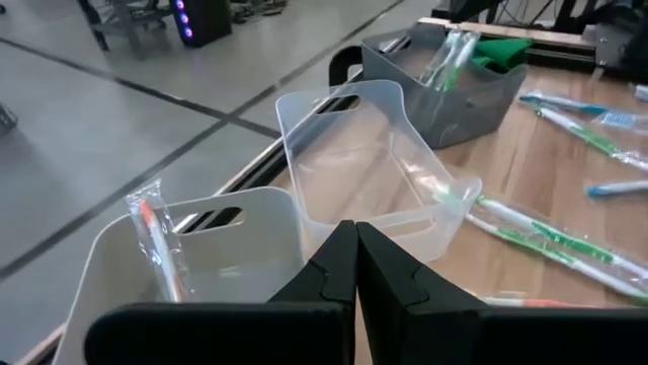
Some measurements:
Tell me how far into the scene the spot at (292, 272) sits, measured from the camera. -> roughly 11.2 inches
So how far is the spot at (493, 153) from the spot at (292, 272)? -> roughly 11.1 inches
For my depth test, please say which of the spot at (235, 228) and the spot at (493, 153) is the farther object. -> the spot at (493, 153)
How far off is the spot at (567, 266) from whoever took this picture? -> roughly 10.8 inches
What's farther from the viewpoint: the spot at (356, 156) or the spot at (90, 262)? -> the spot at (356, 156)
